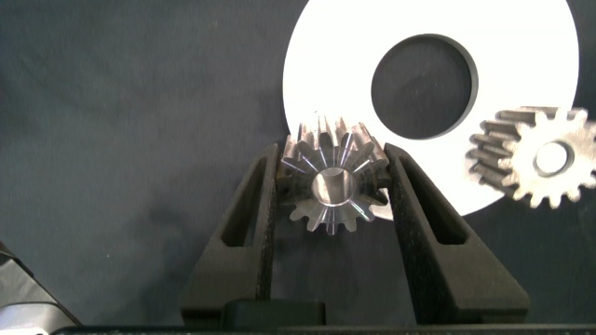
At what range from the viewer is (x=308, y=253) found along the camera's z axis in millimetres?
178

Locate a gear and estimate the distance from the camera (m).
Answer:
(333, 186), 0.109 m

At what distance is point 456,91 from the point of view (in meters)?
0.15

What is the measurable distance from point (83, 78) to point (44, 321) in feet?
0.78

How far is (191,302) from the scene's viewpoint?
64 millimetres

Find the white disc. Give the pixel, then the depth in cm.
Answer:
[521, 56], 13.3 cm

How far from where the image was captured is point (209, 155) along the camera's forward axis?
17.0 centimetres

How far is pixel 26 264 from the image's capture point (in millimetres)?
198

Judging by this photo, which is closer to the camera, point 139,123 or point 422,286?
point 422,286

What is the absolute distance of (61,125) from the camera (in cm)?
17.4

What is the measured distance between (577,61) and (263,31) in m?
0.14

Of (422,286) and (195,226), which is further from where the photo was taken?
(195,226)

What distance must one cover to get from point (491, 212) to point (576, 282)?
0.210 ft

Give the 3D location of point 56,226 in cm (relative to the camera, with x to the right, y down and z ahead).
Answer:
(-15.5, 3.7, 19.0)

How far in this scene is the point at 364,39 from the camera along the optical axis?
5.47 inches

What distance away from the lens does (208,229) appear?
180 millimetres

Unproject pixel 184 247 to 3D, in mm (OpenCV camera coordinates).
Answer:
(-72, 49, 185)

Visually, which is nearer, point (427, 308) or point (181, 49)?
point (427, 308)

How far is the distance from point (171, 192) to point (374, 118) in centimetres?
12.2
